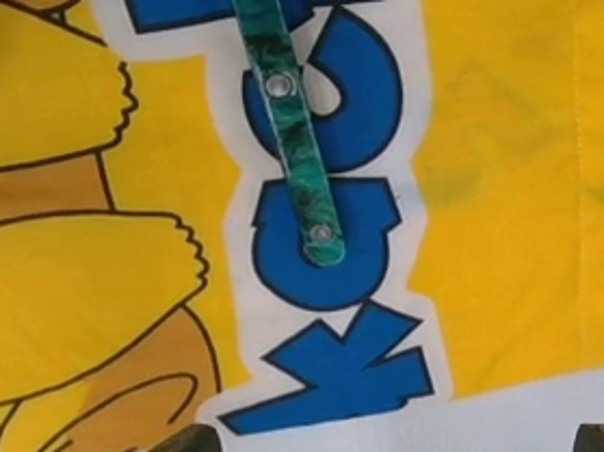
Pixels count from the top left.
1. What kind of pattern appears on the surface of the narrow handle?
A marbled, swirling pattern
2. Estimate the true distance between pixel (102, 241) and the green-handled utensil at (278, 74). Tell me briefly.
74mm
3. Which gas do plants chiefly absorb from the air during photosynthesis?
Carbon dioxide
4. Tell which is farther away: pixel (3, 89) or pixel (479, 375). Tell me briefly.
Probably pixel (479, 375).
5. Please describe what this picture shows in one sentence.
A narrow green handle with two metal rivets lies on a yellow and white printed fabric bearing large blue letters and part of a cartoon drawing, with dark gripper tips just visible at the bottom edge.
6. Need depth of the green-handled utensil at (278, 74) from the camera. Tell me briefly.
Estimated at 233mm.
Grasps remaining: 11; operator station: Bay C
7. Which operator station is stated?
Bay C
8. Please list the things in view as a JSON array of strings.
["green handle with metal rivets", "yellow and white printed fabric", "blue printed letters", "cartoon drawing", "dark gripper tips"]
